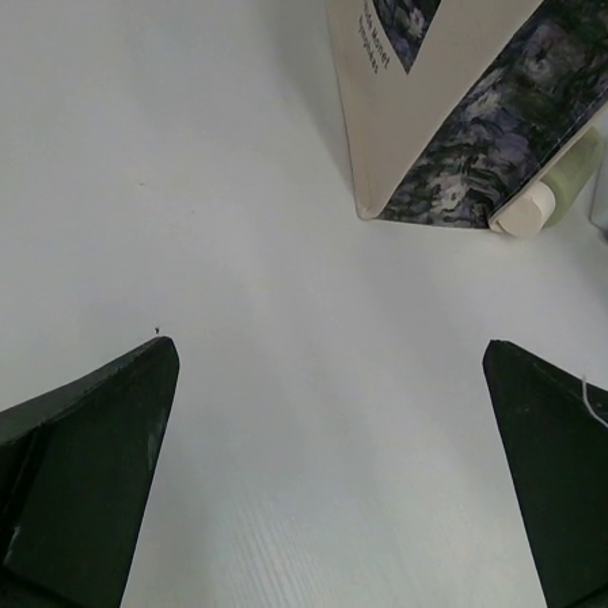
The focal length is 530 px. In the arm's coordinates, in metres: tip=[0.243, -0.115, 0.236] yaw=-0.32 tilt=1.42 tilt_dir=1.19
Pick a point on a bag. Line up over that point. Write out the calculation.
Bag: at (479, 64)
Spot straight below the gripper: (219, 492)
Offset right in the image ≈ 0.115 m
Offset up in the image ≈ 0.246 m
Image right, in the arm's axes = (cos(yaw), sin(yaw)) = (cos(-0.32), sin(-0.32)) = (0.949, -0.315)
Image up, in the arm's axes = (-sin(yaw), cos(yaw)) = (0.315, 0.949)
Move = offset right × image right + offset up × image up = 0.115 × (0.949, -0.315) + 0.246 × (0.315, 0.949) = (0.187, 0.197) m
New position = tip + move = (0.243, -0.115) + (0.187, 0.197) = (0.430, 0.082) m
Length of the move = √(0.187² + 0.197²) = 0.272 m
Lined up to begin with (within 0.02 m)? 0.272 ≥ 0.02, so no
